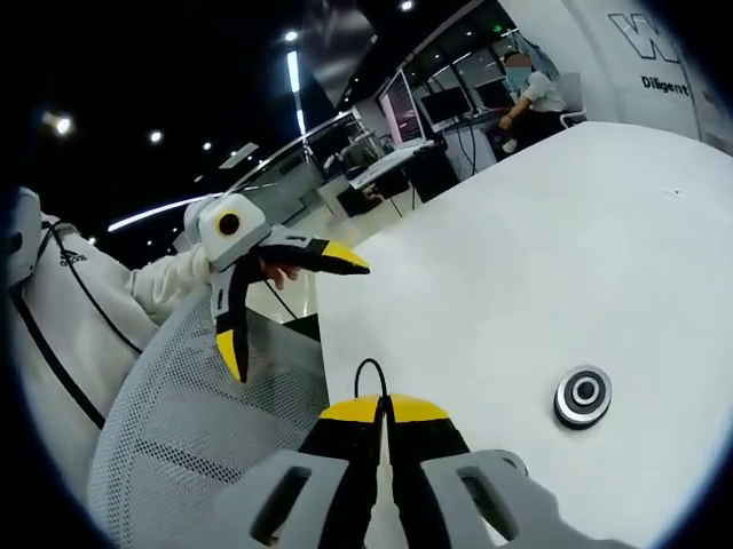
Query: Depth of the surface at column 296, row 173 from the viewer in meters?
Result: 4.48
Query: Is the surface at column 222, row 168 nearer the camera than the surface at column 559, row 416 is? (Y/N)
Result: N
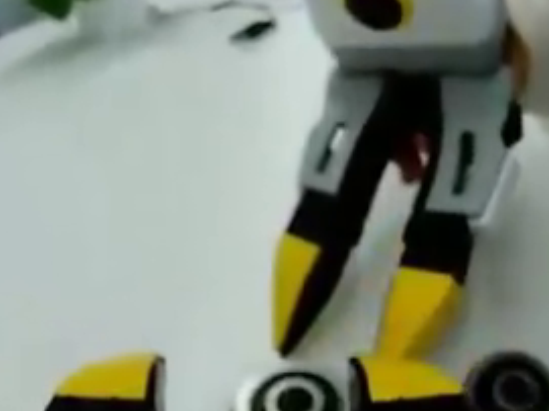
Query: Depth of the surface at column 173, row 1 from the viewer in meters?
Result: 1.02
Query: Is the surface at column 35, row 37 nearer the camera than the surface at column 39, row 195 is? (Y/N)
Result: N
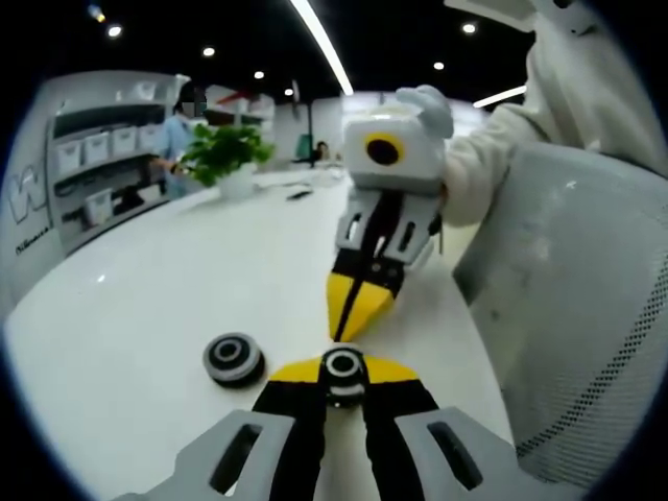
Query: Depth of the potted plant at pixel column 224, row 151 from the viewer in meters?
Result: 0.62
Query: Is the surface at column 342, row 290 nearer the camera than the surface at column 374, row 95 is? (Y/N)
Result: Y
